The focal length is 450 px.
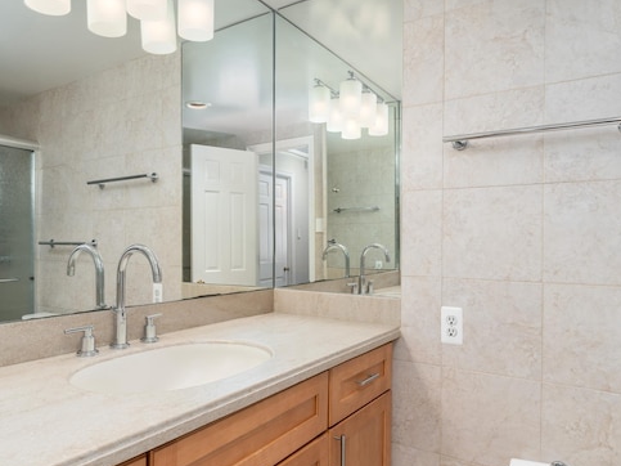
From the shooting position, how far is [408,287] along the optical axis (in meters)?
1.76

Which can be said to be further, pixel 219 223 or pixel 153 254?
pixel 219 223

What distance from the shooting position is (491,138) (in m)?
1.61

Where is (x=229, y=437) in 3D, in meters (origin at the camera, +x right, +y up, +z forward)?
(-0.18, -0.45, 0.97)

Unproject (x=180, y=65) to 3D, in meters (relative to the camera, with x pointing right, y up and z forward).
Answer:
(-0.52, 0.66, 1.76)

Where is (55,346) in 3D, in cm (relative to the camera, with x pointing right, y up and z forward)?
(-72, -32, 122)

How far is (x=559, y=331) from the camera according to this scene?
1.51 meters

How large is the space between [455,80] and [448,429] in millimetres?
1285

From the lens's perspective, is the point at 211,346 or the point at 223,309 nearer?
the point at 211,346

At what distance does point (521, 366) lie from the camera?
1567 mm

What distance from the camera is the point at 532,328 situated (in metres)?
1.55

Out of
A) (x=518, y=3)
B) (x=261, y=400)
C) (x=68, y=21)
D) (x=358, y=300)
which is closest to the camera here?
(x=261, y=400)

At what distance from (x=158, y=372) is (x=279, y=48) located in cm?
167

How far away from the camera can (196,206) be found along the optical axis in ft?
6.22

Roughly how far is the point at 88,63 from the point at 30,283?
2.26 ft

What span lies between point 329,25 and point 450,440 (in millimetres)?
1883

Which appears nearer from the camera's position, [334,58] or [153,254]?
[153,254]

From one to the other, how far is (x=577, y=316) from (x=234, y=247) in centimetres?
137

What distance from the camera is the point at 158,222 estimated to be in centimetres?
163

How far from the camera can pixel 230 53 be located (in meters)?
2.10

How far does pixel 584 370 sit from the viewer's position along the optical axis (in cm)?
148

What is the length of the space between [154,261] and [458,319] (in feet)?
3.60

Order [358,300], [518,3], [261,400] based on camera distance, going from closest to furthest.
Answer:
[261,400], [518,3], [358,300]
